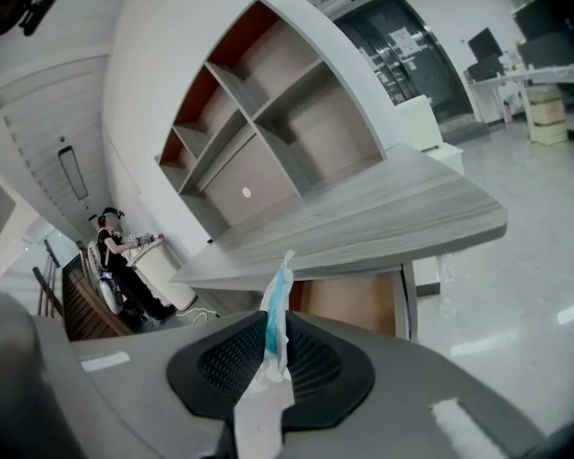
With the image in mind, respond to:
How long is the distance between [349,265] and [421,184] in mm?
138

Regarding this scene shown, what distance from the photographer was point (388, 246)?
0.112 metres

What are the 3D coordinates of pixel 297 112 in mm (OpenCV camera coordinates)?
(39, -379, 444)

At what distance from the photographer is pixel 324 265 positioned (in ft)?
0.461

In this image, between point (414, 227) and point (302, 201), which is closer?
point (414, 227)

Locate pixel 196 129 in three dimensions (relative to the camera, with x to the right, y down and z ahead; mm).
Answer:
(-399, -454, 580)

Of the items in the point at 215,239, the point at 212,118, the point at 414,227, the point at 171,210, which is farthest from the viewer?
the point at 171,210

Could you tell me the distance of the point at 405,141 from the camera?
375 millimetres

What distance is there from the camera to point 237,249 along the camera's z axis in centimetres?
37.4

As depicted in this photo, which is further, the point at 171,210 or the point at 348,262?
the point at 171,210

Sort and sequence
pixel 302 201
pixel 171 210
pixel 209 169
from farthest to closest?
pixel 171 210 > pixel 209 169 > pixel 302 201

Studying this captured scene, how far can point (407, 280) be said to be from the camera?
0.518 ft

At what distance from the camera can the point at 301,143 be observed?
1.647ft

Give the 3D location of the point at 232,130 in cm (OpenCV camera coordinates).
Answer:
(-19.4, -36.1, 50.1)

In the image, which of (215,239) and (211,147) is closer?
(211,147)

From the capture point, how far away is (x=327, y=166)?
51.4 centimetres

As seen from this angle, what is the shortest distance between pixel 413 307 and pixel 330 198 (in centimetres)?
22.8

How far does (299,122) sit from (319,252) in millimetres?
482

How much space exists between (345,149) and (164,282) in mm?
1814

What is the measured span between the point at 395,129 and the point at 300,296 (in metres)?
0.518

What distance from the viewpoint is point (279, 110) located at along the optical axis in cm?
41.9

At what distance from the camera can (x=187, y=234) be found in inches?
49.62

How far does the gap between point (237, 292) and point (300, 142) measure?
31.94 inches
